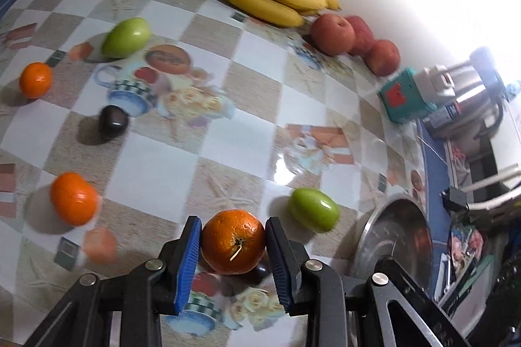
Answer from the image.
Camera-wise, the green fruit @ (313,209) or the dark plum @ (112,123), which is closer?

The dark plum.

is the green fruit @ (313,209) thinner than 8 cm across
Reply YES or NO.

YES.

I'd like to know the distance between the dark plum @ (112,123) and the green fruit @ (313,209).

18.6 cm.

